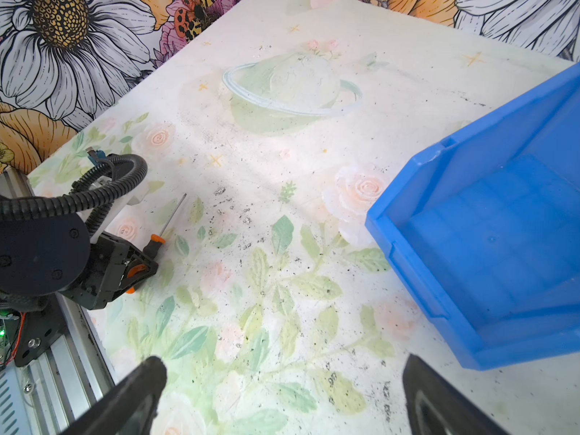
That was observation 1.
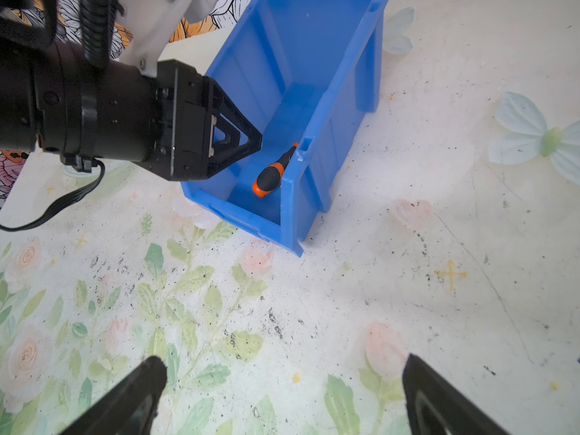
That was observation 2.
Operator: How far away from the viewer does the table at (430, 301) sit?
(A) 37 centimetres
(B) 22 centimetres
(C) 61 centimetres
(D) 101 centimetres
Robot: (B)
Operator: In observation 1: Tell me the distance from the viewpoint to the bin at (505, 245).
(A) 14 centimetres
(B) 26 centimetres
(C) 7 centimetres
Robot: (B)
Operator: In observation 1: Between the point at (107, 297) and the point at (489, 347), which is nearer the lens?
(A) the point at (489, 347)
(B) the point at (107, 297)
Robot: (A)
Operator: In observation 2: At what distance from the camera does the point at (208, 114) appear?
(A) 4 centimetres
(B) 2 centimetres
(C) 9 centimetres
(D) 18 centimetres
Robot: (D)
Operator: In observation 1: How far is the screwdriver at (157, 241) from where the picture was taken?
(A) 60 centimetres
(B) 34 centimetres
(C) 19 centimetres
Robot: (B)
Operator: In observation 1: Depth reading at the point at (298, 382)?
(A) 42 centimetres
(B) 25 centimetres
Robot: (B)
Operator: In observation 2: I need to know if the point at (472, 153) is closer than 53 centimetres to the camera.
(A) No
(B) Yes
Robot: (B)
